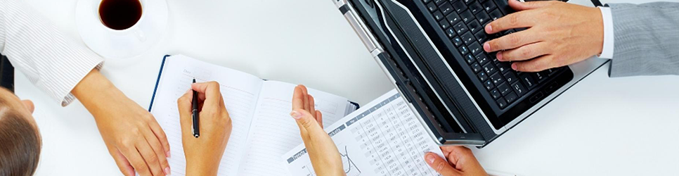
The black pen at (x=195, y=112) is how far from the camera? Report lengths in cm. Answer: about 100.3 centimetres
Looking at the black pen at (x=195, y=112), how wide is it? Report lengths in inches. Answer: about 0.4 inches
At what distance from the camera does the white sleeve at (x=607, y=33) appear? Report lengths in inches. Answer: about 37.9 inches
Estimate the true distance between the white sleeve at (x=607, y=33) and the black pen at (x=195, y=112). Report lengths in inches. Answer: about 24.8 inches
